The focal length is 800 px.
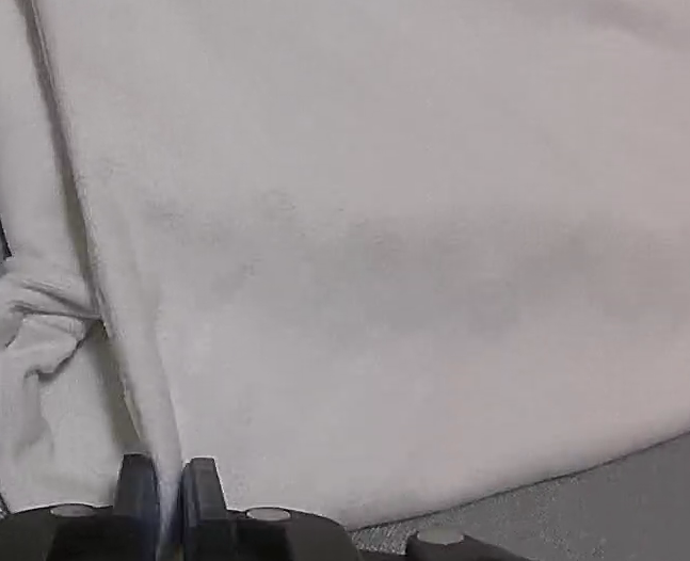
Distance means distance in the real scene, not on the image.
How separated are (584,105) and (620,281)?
68 millimetres

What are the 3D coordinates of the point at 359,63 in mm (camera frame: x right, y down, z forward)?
(6, -62, 225)

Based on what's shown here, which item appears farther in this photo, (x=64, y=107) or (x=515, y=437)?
(x=515, y=437)

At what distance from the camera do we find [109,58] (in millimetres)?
187

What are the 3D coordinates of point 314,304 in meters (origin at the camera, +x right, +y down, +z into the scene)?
(-0.008, 0.006, 0.196)

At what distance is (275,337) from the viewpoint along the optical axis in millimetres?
190

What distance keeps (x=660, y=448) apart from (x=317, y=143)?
0.500 feet

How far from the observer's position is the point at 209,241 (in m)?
0.186

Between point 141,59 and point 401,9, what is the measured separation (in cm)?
9.2

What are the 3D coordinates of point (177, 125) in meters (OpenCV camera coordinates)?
(-0.041, -0.038, 0.190)

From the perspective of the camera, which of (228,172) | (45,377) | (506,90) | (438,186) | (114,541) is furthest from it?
(506,90)

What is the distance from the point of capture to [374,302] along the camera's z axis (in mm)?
204

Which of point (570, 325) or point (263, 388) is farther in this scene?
point (570, 325)

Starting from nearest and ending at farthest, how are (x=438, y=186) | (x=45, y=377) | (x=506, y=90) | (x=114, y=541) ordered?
(x=114, y=541), (x=45, y=377), (x=438, y=186), (x=506, y=90)

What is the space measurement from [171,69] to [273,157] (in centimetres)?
3.5

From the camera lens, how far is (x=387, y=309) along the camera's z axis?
205 millimetres

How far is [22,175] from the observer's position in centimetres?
18.1

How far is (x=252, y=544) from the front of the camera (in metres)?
0.107

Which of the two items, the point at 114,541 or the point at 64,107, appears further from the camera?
the point at 64,107

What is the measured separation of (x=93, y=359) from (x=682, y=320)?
7.56 inches

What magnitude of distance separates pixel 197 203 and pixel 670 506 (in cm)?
18.8

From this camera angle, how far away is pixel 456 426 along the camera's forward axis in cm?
20.6

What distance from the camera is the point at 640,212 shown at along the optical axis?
0.857ft
